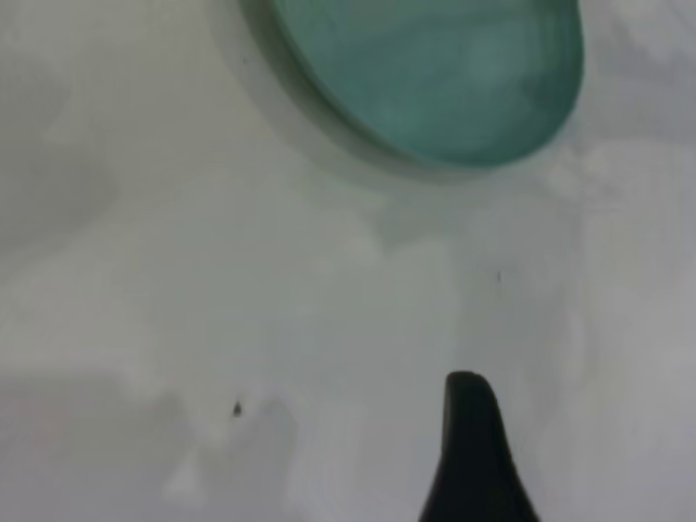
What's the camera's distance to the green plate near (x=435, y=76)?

35.1 centimetres

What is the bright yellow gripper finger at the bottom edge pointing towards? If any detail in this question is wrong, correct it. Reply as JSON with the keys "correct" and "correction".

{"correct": false, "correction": "The gripper finger at the bottom edge is black, not bright yellow."}

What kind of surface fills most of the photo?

A pale, whitish-grey surface

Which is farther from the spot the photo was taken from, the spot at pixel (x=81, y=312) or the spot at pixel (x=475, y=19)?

the spot at pixel (x=475, y=19)

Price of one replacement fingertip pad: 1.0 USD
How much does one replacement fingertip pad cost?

1.0 USD

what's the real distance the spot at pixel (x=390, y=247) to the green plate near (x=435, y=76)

9.9 centimetres

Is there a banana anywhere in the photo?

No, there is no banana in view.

